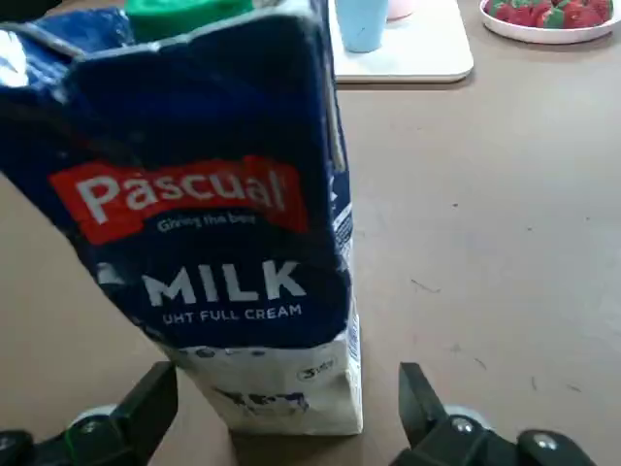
The distance from the fingertips to the green cap located at (x=156, y=19) is 5 in.
